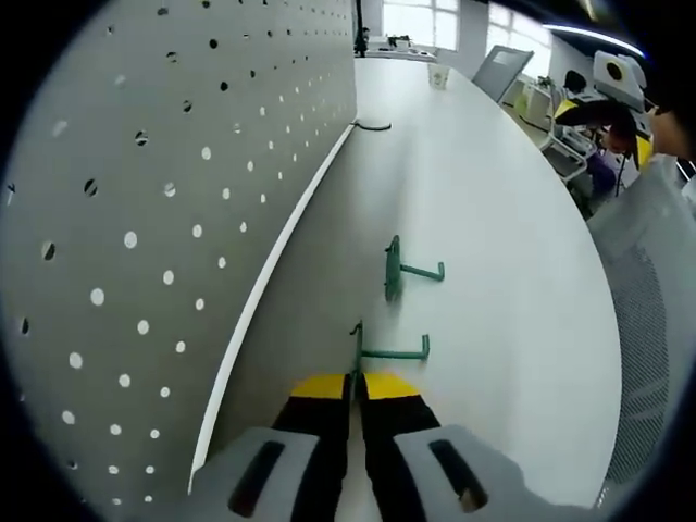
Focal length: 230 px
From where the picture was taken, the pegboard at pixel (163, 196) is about 2.5 in away.
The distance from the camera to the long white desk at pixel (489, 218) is 7.4 in.
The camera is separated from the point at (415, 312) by 5.6 in.
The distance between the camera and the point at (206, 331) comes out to 4.0 in.
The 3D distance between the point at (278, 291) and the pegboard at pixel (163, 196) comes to 4.1 in.
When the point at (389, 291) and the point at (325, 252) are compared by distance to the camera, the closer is the point at (389, 291).
